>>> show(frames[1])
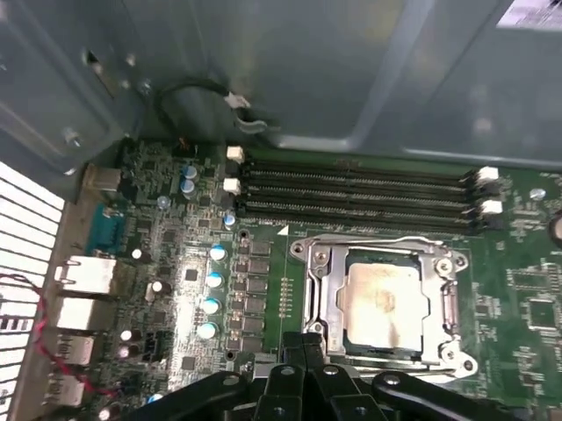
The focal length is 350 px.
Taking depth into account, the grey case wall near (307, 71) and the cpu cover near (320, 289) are 111 mm apart.
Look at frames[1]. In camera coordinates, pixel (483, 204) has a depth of 195 mm.
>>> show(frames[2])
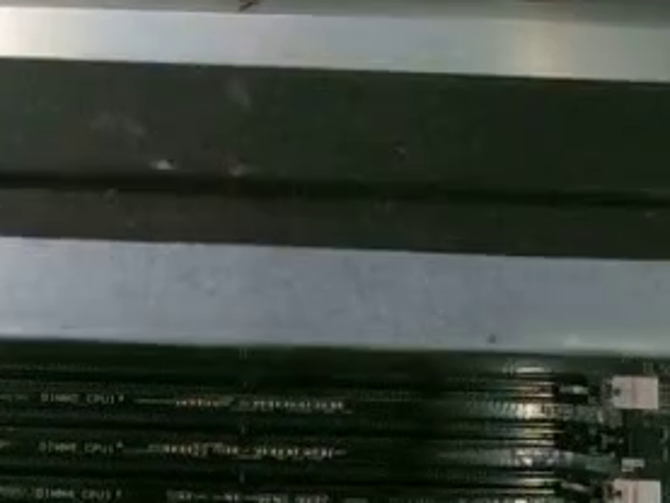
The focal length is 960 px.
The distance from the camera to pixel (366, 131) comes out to 64 mm.
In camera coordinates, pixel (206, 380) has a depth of 204 mm.
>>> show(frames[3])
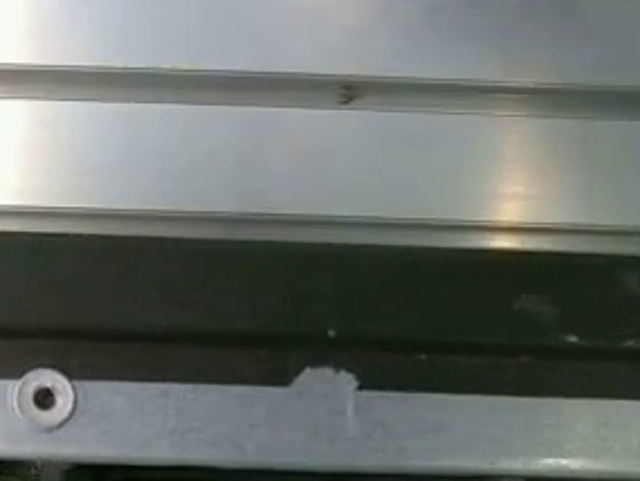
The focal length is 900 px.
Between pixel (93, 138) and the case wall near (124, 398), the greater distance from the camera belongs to pixel (93, 138).
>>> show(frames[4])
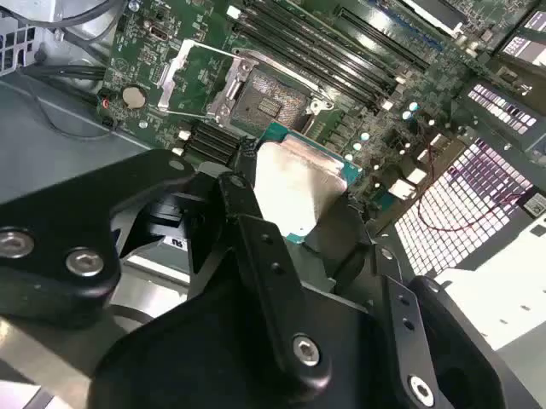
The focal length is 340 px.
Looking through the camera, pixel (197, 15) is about 271 mm away.
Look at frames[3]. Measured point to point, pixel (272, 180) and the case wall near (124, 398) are 188 mm apart.
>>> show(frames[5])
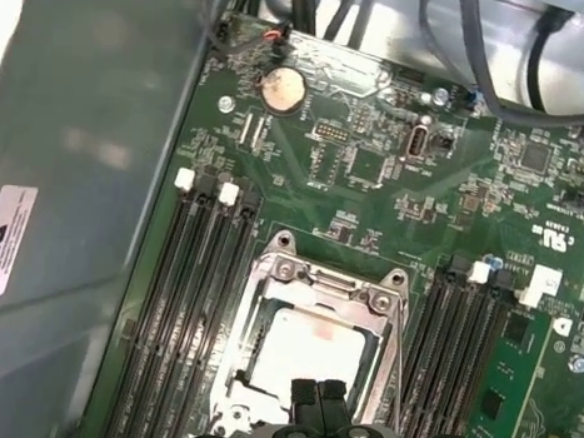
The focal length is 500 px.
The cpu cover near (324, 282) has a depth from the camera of 227 mm.
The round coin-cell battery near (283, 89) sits 228 mm from the camera.
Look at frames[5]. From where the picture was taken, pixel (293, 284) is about 226 mm away.
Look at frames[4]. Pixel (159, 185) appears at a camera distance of 92 mm.
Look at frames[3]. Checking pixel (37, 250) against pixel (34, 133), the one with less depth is pixel (37, 250).
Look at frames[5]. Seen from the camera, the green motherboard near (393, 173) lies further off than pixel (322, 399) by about 94 mm.
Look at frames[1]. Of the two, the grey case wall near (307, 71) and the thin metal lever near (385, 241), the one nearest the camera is the grey case wall.
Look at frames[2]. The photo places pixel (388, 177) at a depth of 64 mm.
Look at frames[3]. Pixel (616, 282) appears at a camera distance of 78 mm.
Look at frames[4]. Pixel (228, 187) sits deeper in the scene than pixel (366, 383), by 38 mm.
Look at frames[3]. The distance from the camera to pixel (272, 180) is 256 mm.
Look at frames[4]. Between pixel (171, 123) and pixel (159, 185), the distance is 253 mm.
